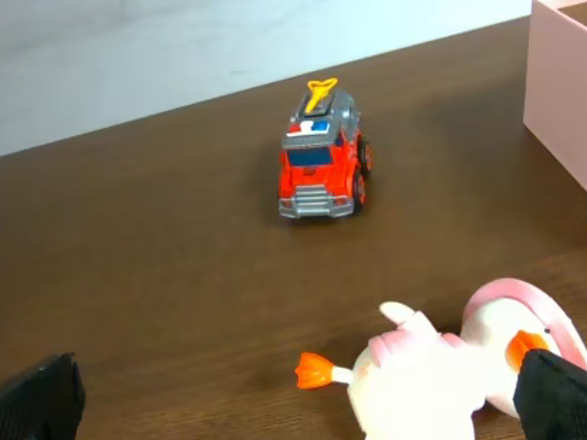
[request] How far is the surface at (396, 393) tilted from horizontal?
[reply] 28 deg
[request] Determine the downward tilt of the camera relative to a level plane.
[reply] 38 deg
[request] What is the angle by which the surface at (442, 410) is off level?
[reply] 46 deg
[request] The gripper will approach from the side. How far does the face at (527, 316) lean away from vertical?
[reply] 78 deg
